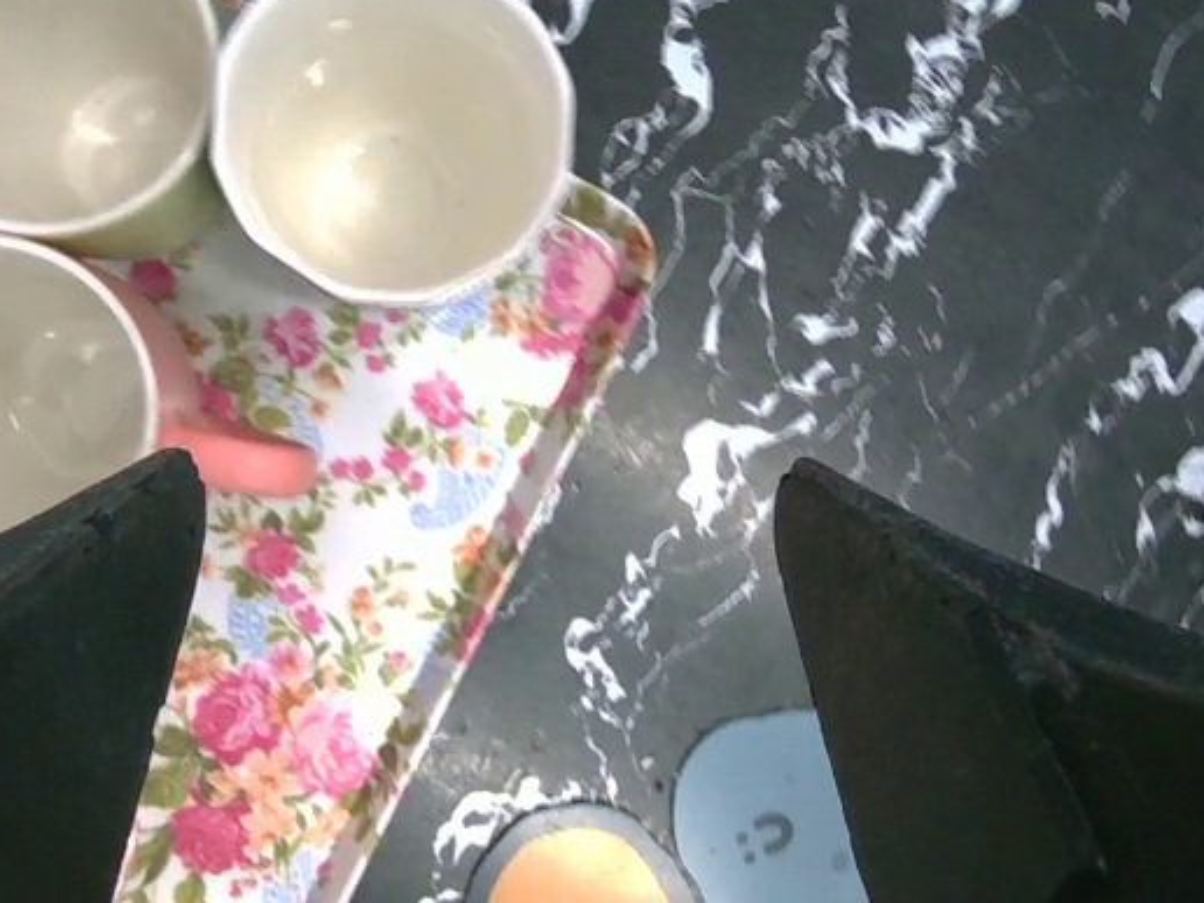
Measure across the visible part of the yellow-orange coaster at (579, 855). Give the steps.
Actual span ≈ 6.4 cm
Opposite edges: (486, 854), (668, 854)
Span in pixels = 668 − 486 = 182 px
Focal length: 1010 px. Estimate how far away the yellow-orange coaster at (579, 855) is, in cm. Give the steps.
Distance from the camera = focal length × actual span / span in pixels = 1010 × 6.4 / 182 = 35.5 cm
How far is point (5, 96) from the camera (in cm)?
28.3
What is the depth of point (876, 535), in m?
0.110
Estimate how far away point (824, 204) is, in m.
0.363
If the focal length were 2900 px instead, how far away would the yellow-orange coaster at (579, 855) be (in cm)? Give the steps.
Distance from the camera = focal length × actual span / span in pixels = 2900 × 6.4 / 182 = 102.0 cm
